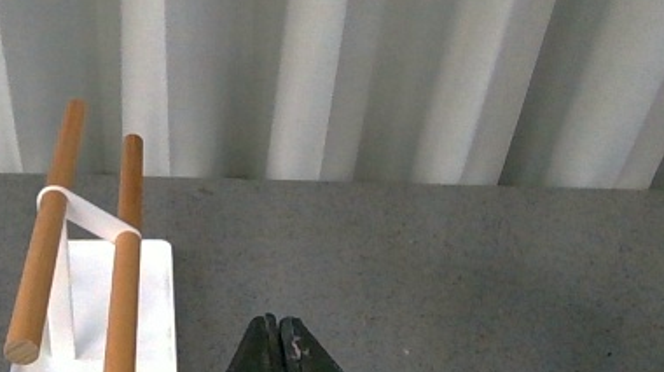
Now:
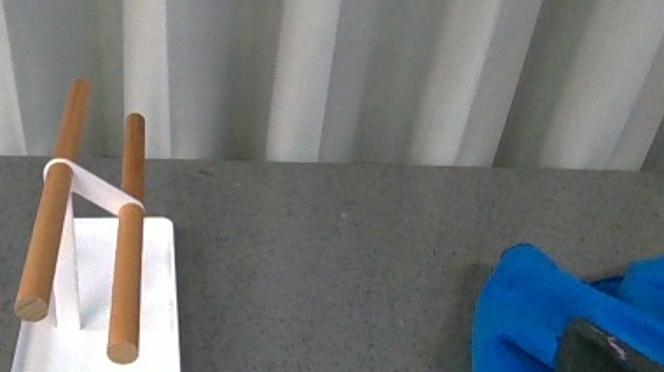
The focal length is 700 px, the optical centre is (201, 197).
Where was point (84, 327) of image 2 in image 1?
[79, 356]
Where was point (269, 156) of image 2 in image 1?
[271, 174]
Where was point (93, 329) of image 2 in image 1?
[88, 358]
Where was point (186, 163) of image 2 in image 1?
[185, 181]
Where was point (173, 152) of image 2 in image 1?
[172, 170]
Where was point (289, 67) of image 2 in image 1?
[291, 84]
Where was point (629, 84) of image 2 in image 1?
[639, 103]
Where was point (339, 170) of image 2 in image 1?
[342, 188]
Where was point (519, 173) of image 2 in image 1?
[526, 192]
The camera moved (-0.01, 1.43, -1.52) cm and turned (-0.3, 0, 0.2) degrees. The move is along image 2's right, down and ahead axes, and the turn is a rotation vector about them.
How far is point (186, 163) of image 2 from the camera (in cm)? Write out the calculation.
In image 1: (185, 181)
Lens distortion: small
Without the rotation = (185, 181) rotated by (0.3, 0, -0.2) degrees = (185, 177)
Shift in y = 177 - 163 = 14 px
Pixels from centre = 177 - 197 = -20 px
Depth = (focal length * move down - pixels from centre * move ahead) / shift = (700 * 1.43 - (-20) * (-1.52)) / 14 = (1001 - 30.4) / 14 = 970.6 / 14 = 69.3 cm
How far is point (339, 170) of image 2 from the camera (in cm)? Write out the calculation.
In image 1: (342, 188)
Lens distortion: small
Without the rotation = (342, 188) rotated by (0.3, 0, -0.2) degrees = (342, 184)
Shift in y = 184 - 170 = 14 px
Pixels from centre = 184 - 197 = -13 px
Depth = (focal length * move down - pixels from centre * move ahead) / shift = (700 * 1.43 - (-13) * (-1.52)) / 14 = (1001 - 19.76) / 14 = 981.24 / 14 = 70.1 cm
